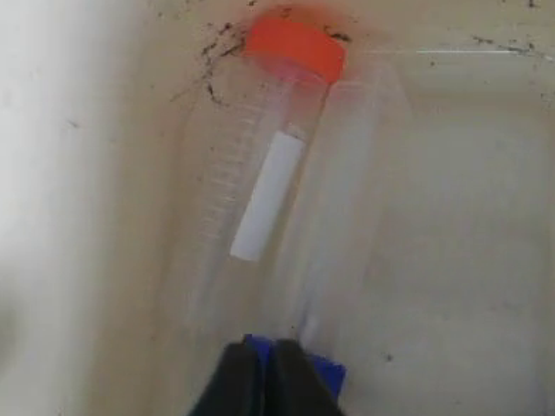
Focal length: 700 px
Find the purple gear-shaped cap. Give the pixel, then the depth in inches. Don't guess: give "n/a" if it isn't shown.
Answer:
n/a
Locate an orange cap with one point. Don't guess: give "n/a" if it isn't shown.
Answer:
[295, 45]
